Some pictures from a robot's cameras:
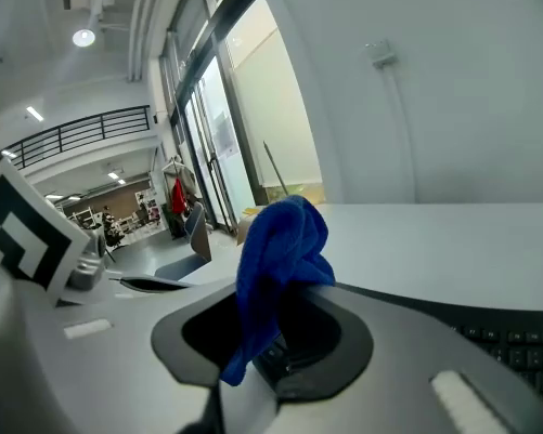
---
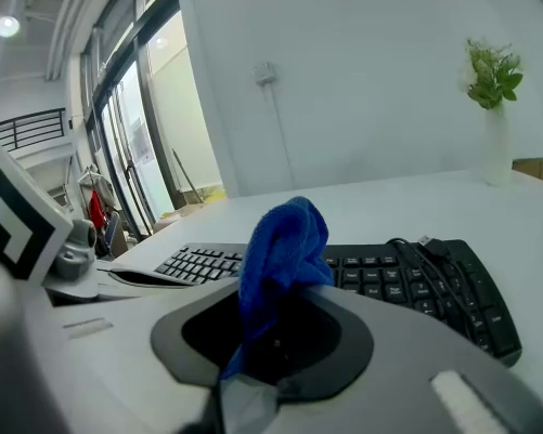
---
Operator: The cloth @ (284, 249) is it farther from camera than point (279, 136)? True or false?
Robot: False
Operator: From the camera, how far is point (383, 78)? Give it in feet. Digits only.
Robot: 1.3
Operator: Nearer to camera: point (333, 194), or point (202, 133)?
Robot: point (333, 194)
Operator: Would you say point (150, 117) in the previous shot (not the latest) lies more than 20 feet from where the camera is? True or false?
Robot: False
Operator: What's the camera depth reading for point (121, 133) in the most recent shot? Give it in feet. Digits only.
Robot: 4.7
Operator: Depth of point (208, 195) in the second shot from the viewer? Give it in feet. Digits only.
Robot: 4.6
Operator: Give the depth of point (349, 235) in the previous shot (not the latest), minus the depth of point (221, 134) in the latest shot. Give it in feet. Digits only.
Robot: -1.1
